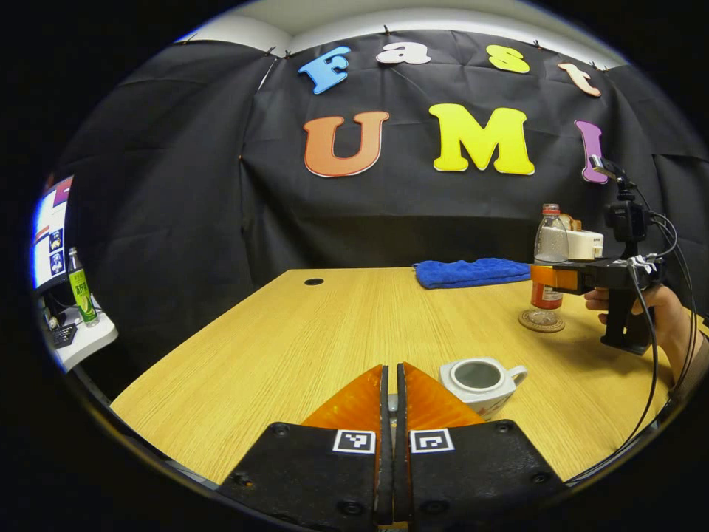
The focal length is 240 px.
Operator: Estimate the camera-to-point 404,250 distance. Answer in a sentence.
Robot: The estimated depth of point 404,250 from the camera is 721 millimeters.
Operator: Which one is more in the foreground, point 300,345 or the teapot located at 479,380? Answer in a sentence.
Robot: Of the two, point 300,345 and the teapot located at 479,380, the one nearest the camera is the teapot located at 479,380.
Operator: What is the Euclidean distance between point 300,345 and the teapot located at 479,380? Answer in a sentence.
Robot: The straight-line distance between point 300,345 and the teapot located at 479,380 is 253 millimeters.
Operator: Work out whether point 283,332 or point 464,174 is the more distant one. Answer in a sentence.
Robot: Measured from the camera, the farther of point 283,332 and point 464,174 is point 464,174.
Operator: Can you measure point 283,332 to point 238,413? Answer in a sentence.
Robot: From point 283,332 to point 238,413 it is 195 millimeters.
